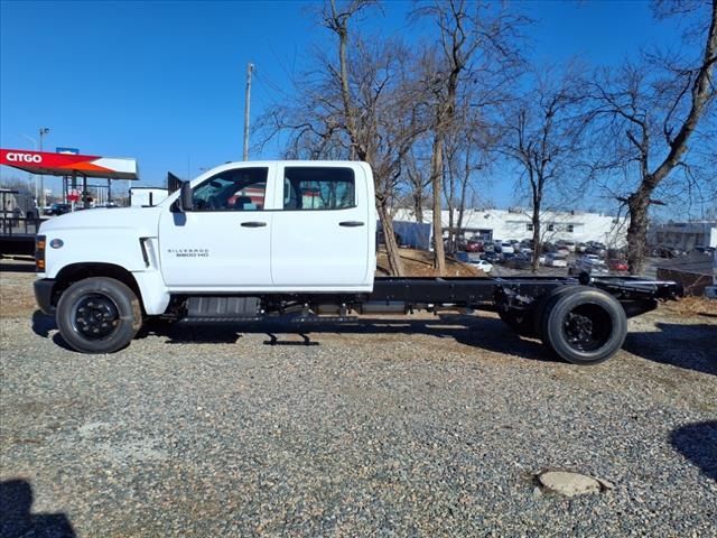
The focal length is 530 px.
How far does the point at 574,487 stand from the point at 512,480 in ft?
1.23

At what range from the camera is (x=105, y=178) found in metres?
16.5

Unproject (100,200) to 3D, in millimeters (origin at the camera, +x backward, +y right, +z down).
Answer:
(-31453, -15311, -4085)

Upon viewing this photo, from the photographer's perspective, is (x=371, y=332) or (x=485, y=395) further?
(x=371, y=332)

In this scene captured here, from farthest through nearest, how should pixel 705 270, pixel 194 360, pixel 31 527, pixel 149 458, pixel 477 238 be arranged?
1. pixel 477 238
2. pixel 705 270
3. pixel 194 360
4. pixel 149 458
5. pixel 31 527

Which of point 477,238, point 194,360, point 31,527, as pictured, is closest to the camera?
point 31,527

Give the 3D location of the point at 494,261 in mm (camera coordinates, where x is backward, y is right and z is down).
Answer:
(-42594, 10929, -585)

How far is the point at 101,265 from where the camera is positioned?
6.28m

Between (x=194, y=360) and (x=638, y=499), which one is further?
(x=194, y=360)

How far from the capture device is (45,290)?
619cm

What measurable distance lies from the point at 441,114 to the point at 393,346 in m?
9.35

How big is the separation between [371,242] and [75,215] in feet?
11.6

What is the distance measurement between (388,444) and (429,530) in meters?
1.09

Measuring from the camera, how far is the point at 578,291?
20.4 ft

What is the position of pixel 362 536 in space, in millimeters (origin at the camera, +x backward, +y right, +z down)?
(-2797, 21, 1409)

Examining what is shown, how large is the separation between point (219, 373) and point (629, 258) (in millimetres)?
11847

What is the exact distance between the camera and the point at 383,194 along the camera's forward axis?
47.3 ft

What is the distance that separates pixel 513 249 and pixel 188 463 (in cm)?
6097

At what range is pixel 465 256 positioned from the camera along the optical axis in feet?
113

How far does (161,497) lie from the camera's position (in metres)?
3.17

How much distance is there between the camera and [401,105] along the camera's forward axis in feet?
45.5

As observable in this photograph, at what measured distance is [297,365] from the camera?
5.95 m

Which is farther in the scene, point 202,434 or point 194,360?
point 194,360
